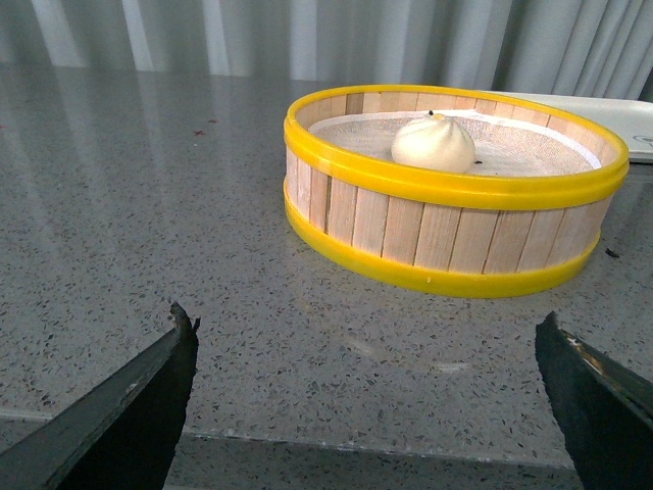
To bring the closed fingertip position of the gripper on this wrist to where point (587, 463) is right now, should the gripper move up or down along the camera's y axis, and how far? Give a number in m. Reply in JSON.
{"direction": "down", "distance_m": 0.023}

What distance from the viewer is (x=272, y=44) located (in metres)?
0.72

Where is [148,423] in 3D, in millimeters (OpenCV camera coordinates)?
(-34, 33, 77)

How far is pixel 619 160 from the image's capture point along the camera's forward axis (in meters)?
0.22

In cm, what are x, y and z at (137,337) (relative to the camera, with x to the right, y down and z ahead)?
(-8.6, 3.9, 18.4)

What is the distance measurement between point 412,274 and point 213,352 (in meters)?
0.11

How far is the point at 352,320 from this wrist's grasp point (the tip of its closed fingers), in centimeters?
9.9

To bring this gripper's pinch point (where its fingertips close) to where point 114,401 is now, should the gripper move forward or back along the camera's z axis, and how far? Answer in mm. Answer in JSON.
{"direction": "back", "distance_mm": 31}

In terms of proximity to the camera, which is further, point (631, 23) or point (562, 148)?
point (631, 23)

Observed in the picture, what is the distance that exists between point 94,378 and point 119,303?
0.155 feet

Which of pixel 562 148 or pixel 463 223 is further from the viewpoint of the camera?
pixel 562 148

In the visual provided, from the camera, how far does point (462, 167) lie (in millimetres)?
286

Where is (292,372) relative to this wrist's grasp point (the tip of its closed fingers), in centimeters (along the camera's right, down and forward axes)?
(-2.3, 3.0, 7.0)

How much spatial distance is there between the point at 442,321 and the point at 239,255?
4.79 inches

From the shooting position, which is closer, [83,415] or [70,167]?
[83,415]

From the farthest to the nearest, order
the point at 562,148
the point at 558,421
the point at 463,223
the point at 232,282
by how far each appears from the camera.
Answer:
the point at 562,148
the point at 232,282
the point at 463,223
the point at 558,421

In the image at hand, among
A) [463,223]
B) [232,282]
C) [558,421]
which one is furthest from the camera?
[232,282]

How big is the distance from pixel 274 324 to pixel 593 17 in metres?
0.75

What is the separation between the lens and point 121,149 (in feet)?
1.27

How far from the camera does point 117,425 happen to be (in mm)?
68

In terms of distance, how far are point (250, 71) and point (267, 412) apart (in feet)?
2.35

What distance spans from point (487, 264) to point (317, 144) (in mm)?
108

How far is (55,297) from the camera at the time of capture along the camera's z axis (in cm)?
20.5

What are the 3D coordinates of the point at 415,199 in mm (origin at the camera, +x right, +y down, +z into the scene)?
(43, -24, 193)

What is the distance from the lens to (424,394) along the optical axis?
0.16m

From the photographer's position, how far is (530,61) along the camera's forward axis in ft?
2.29

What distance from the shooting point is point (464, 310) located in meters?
0.21
